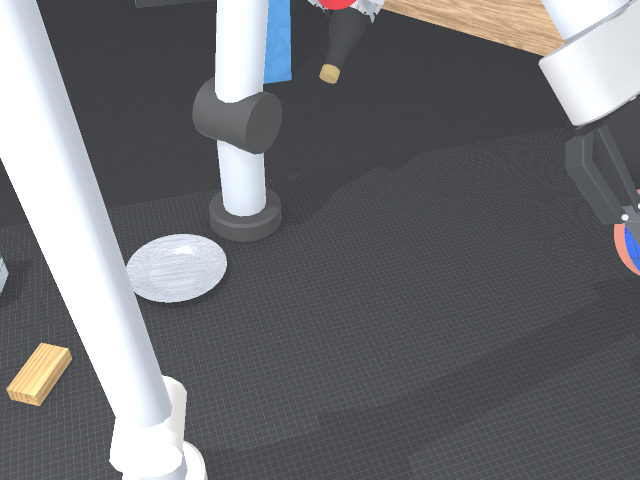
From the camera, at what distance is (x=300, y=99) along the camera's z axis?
259.5cm

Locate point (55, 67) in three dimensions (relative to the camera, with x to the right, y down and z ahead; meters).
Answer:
(-0.150, -0.098, 0.361)

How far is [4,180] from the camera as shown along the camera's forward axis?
2142mm

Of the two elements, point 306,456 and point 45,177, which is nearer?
point 45,177

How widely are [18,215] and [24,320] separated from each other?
1295 mm

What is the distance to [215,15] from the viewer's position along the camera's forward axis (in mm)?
3256

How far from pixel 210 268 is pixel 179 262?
5.1 cm

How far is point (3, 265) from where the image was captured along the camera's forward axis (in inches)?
35.25

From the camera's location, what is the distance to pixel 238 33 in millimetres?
798

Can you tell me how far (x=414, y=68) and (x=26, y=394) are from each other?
2.41 metres

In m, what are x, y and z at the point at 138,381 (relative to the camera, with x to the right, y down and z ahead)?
(-0.147, 0.115, 0.517)

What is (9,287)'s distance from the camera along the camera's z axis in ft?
2.93

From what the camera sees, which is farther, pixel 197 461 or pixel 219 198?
pixel 219 198

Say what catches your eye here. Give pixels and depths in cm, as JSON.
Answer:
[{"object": "block", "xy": [39, 374], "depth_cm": 75.5}, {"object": "bottle", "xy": [342, 39], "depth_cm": 103.2}]

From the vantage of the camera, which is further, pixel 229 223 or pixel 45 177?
pixel 229 223

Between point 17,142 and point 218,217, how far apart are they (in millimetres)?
599

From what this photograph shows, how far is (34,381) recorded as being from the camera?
74.8cm

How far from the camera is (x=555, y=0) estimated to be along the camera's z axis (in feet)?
1.49
